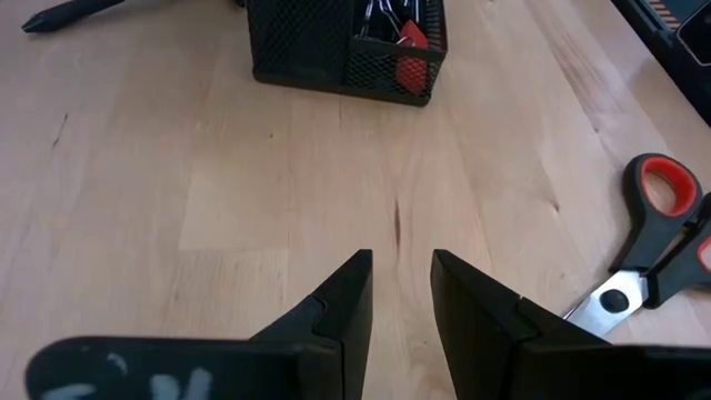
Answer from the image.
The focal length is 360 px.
Robot, is the black pen under 5 inches from your finger tips?
1. Yes
2. No
2.
Which vertical adjustment, up or down in the camera picture, aims the jaws straight at the scissors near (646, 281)?
1. down
2. up
1.
What's the left-right separation from the fingertips to the scissors?
1. right 4.8 inches
2. left 4.8 inches
1.
I'd like the distance from the camera to the scissors.
1. 2.2 inches
2. 3.1 inches
3. 4.5 inches
4. 6.4 inches
4.
